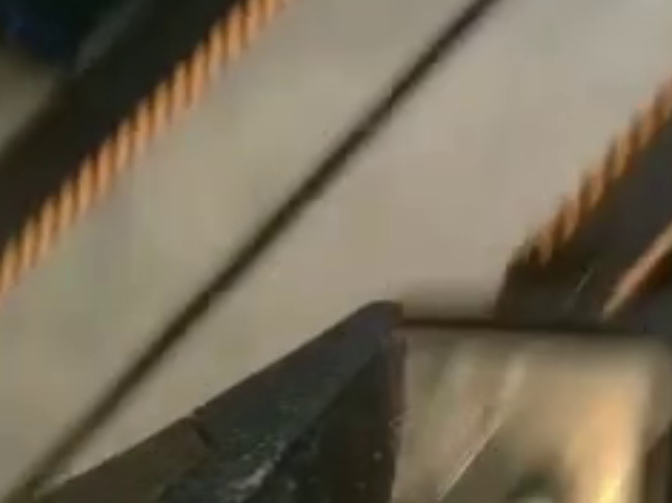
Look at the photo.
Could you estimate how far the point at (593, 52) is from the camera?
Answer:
1.61 meters.
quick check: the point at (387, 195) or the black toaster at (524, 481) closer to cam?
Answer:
The black toaster at (524, 481).
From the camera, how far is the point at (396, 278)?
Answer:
1.64 meters.
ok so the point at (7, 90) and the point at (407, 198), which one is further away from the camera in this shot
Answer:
The point at (7, 90).
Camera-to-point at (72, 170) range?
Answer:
2.41 meters.
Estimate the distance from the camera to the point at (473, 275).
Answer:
1.54 meters.
